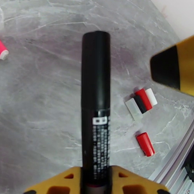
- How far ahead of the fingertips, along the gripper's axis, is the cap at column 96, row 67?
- 14 mm
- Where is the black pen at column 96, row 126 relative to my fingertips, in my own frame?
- left: 3 mm; up: 35 mm; forward: 3 mm
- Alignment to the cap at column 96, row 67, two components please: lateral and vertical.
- left: 3 mm; up: 60 mm
